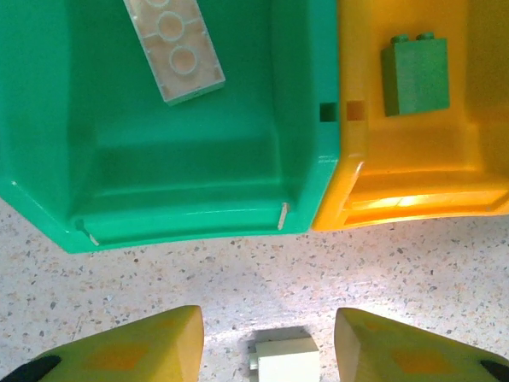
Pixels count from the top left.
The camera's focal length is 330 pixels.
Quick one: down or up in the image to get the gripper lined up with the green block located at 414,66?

Up

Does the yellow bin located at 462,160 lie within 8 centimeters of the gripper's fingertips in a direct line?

No

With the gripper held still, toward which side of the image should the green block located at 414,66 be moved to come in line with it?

Left

